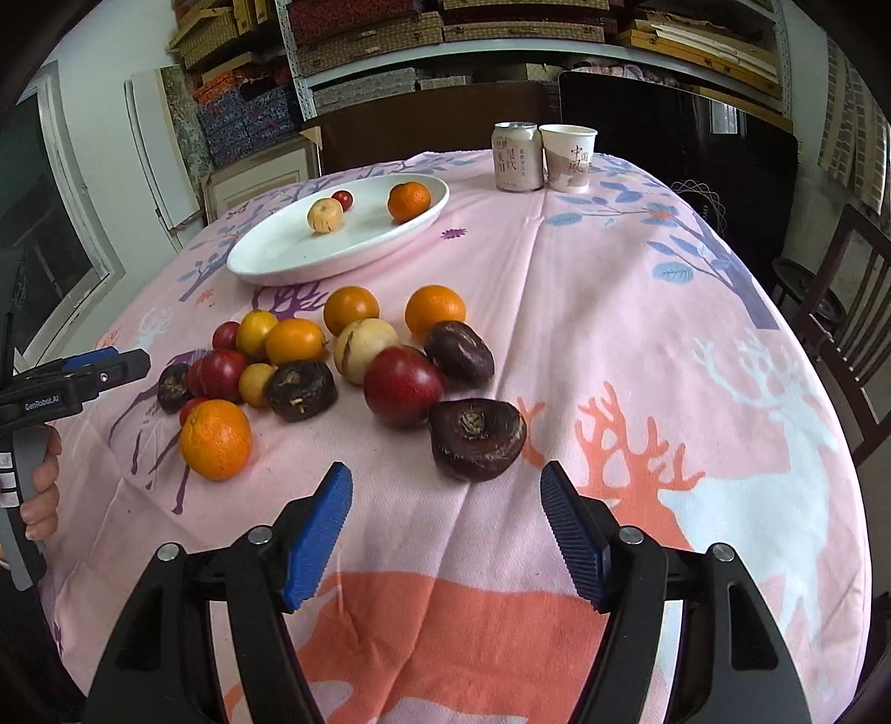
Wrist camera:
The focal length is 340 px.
[request] Would the claim 'the orange near (216, 439) sits to the left of the dark red plum-like fruit near (404, 386) from the camera's view' be accurate?
[reply] yes
[request] Which half of a non-mirrored copy of this photo contains the orange near (216, 439), left or right?
[reply] left
